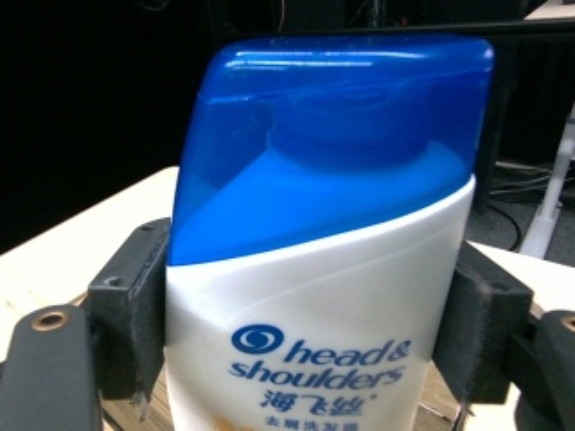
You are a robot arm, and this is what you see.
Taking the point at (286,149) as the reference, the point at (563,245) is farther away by 1342 millimeters.
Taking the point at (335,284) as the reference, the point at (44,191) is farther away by 928 millimeters.
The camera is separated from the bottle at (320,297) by 68 millimeters.
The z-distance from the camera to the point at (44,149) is 965 millimeters.
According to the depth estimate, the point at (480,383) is 75 millimeters from the camera.
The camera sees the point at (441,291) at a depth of 76 millimeters.
